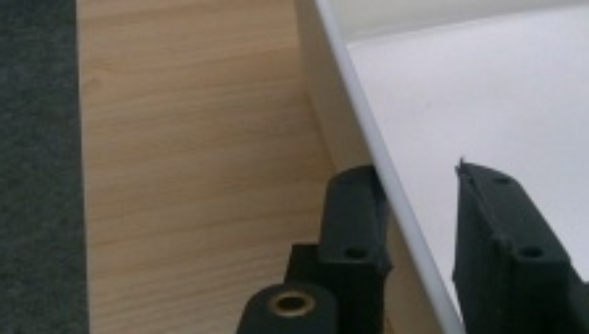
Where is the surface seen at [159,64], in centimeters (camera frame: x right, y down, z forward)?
(-5.4, -4.1, 24.1)

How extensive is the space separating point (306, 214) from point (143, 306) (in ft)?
0.20

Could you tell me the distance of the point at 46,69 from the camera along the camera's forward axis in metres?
1.08

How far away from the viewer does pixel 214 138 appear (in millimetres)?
219

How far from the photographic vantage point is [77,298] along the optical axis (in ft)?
2.73

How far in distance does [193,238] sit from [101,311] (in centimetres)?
3.6

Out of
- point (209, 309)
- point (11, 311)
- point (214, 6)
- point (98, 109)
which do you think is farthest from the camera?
point (11, 311)

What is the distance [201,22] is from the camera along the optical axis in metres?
0.25

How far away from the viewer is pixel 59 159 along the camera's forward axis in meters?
0.97

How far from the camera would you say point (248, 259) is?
0.624ft

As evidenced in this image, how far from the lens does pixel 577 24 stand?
24.6 cm

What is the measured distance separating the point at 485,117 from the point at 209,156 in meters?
0.11

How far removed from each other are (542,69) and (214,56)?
0.14 m

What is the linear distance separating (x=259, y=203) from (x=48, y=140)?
2.881ft

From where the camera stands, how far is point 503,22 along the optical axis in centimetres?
24.9

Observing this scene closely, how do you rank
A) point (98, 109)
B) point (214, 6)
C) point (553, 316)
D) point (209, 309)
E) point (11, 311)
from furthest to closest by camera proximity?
point (11, 311) > point (214, 6) > point (98, 109) > point (209, 309) > point (553, 316)

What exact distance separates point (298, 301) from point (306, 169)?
13.8 cm

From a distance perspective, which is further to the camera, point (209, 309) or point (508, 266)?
point (209, 309)

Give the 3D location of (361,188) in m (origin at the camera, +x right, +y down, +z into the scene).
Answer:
(0.011, 0.004, 0.094)

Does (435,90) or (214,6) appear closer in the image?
(435,90)

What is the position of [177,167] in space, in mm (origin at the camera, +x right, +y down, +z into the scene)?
(-41, 0, 212)

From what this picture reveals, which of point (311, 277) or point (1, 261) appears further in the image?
point (1, 261)

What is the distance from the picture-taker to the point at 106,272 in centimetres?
18.9
